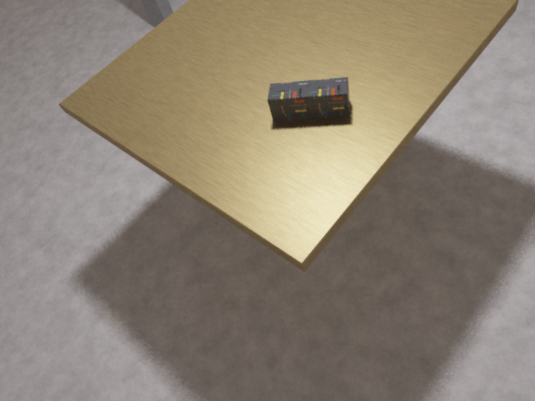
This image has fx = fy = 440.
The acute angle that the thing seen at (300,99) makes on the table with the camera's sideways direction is 7 degrees.
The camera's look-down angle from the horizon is 53 degrees.
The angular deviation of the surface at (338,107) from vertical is 0 degrees.
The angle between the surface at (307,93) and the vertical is 88 degrees.
